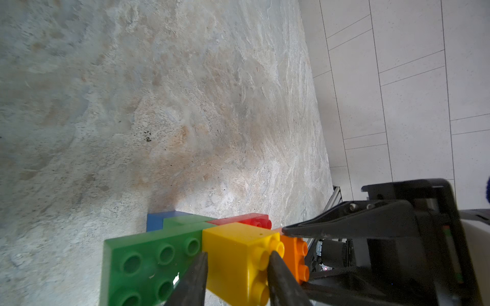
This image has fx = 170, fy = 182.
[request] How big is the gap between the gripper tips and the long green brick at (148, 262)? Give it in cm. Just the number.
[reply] 4
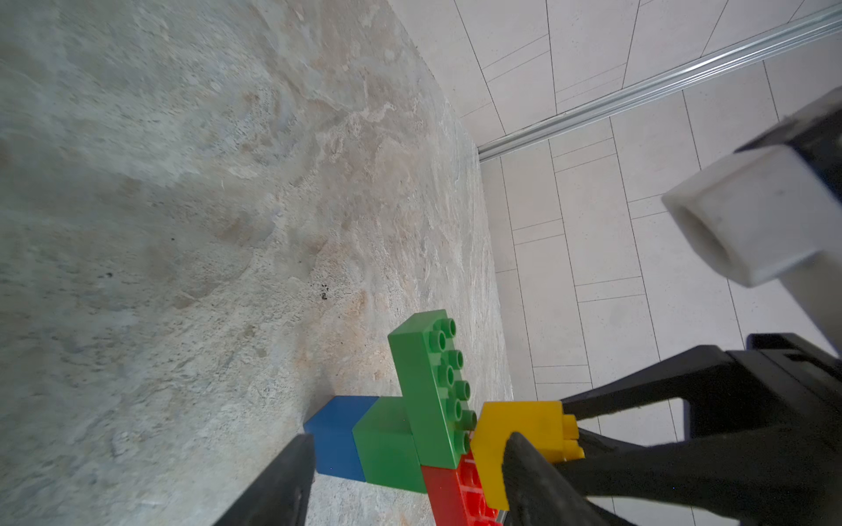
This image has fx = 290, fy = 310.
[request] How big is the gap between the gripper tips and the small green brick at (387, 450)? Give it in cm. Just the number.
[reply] 6
